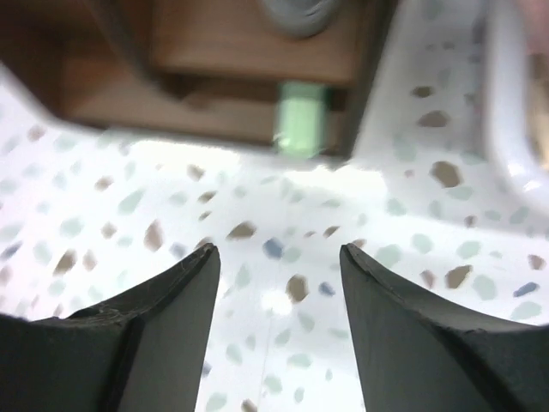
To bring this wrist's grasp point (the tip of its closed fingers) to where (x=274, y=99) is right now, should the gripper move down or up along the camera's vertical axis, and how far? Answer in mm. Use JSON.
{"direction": "up", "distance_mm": 82}

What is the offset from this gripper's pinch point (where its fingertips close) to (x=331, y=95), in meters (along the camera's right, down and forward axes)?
(0.028, -0.080, 0.031)

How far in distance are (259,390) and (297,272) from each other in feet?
0.301

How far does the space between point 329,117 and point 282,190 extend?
7.0cm

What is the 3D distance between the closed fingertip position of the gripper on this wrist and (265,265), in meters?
0.096

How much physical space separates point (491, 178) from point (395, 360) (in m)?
0.195

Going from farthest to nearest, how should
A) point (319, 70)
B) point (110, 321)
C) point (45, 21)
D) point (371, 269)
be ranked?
point (45, 21)
point (319, 70)
point (371, 269)
point (110, 321)

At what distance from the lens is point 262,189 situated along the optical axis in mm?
241

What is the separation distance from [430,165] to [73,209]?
262 millimetres

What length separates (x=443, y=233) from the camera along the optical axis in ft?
0.758

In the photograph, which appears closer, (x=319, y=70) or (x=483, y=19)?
(x=319, y=70)

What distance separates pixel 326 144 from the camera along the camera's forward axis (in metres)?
0.191

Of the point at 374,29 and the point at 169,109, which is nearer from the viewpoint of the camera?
the point at 374,29

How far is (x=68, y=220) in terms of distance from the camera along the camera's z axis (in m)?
0.254

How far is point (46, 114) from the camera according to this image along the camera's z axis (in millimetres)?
201

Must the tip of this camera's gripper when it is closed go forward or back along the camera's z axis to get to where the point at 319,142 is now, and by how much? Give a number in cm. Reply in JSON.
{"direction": "forward", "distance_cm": 3.3}

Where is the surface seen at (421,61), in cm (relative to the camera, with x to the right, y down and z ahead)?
(9.6, -10.2, 22.8)

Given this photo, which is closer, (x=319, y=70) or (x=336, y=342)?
(x=319, y=70)

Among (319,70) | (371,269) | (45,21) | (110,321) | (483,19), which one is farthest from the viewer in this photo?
(483,19)

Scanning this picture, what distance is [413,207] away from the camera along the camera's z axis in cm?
23.2

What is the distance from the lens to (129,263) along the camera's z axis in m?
0.251

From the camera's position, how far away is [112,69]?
0.198 m

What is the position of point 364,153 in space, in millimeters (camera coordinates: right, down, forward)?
(57, -40, 234)

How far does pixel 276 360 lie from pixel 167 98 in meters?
0.191

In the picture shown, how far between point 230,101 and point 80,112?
9.3cm

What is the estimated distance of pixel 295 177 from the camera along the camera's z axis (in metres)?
0.238

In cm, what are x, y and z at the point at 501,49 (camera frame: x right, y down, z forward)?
(8.3, -6.1, 12.5)
